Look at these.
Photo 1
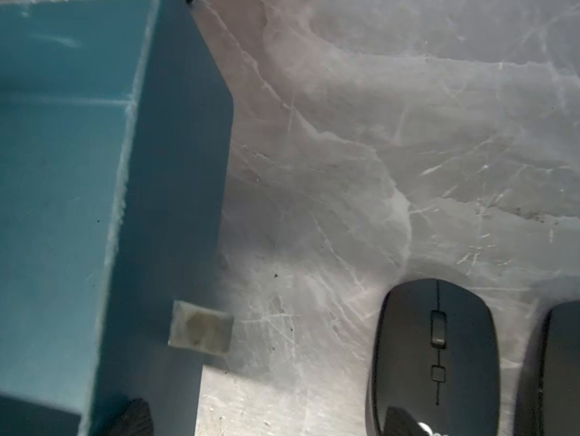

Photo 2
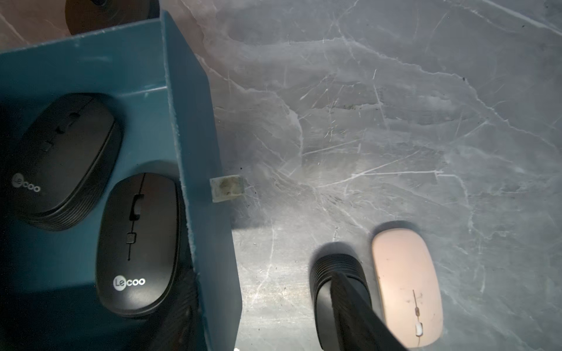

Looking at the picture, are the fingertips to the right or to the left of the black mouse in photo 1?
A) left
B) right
A
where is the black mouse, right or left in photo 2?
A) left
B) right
A
